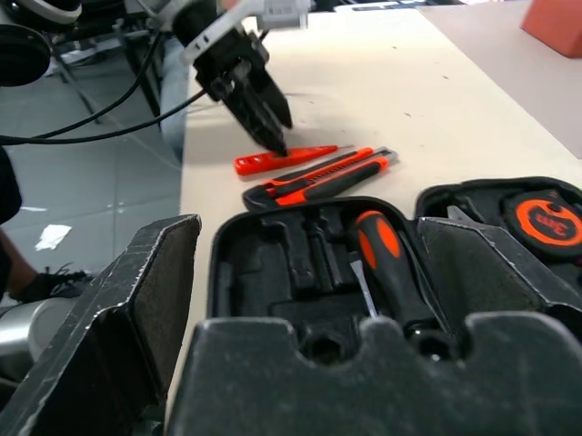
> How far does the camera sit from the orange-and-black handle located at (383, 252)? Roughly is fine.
24 cm
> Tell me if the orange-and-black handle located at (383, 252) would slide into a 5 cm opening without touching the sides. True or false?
true
